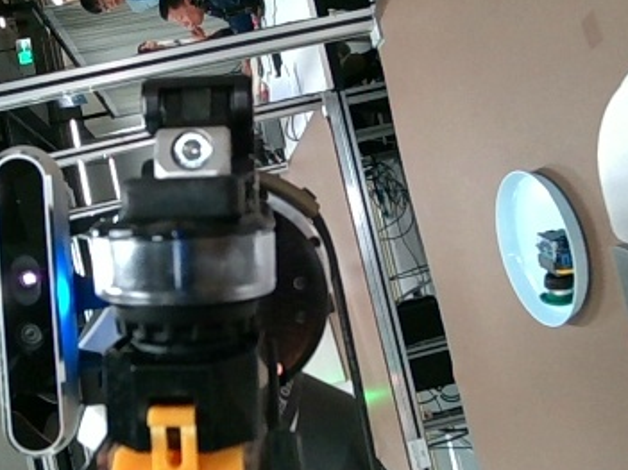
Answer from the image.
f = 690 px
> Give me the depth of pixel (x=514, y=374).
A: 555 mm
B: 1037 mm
B
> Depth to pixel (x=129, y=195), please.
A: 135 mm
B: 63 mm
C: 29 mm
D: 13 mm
A
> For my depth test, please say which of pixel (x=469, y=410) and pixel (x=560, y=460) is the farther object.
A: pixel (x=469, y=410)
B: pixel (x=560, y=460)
A
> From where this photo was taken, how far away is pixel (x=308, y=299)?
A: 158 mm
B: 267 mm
B
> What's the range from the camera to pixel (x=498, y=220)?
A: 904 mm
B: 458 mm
A
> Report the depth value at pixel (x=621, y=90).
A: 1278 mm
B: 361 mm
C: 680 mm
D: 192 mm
B
